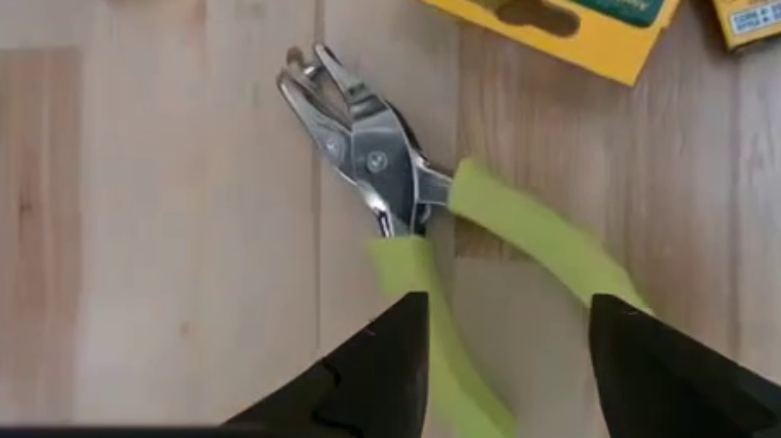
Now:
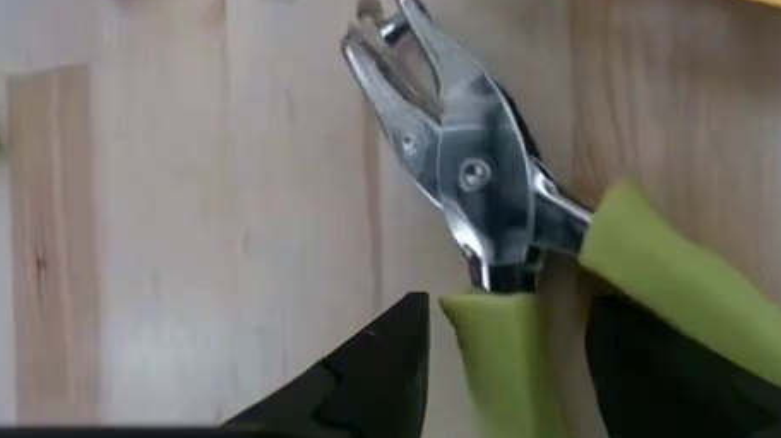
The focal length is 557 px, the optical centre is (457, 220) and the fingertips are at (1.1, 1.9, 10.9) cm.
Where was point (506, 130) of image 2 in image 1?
[396, 133]
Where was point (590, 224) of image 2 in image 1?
[451, 186]
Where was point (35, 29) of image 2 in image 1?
[30, 14]
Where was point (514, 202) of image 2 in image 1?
[404, 177]
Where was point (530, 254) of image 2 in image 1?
[418, 209]
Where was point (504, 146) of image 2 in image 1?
[395, 142]
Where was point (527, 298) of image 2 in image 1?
[419, 240]
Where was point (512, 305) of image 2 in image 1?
[409, 244]
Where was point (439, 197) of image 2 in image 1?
[354, 178]
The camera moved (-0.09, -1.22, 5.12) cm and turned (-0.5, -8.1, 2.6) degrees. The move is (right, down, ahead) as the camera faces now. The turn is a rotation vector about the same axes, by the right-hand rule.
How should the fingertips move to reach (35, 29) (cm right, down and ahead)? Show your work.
Same point in image 1: (30, 14)
Lens distortion: small
With the camera's turn undone = (30, 14) rotated by (0.5, 8.1, -2.6) degrees = (135, 44)
Shift in x = 135 − 35 = 100 px
Pixels from centre = 135 − 457 = -322 px
Depth = (focal length × move right − pixels from centre × move ahead) / shift = (557 × (-0.09) − (-322) × 5.12) / 100 = (-50.13 − (-1648.64)) / 100 = 1598.51 / 100 = 16.0 cm
Right of the camera ≈ -12.3 cm
Down from the camera ≈ -5.5 cm
From the fingertips = (right, down, depth) − fingertips = (-12.3, -5.5, 16.0) − (1.1, 1.9, 10.9) = (-13.4, -7.4, 5.1) cm
Is that point where the fingertips would close? no
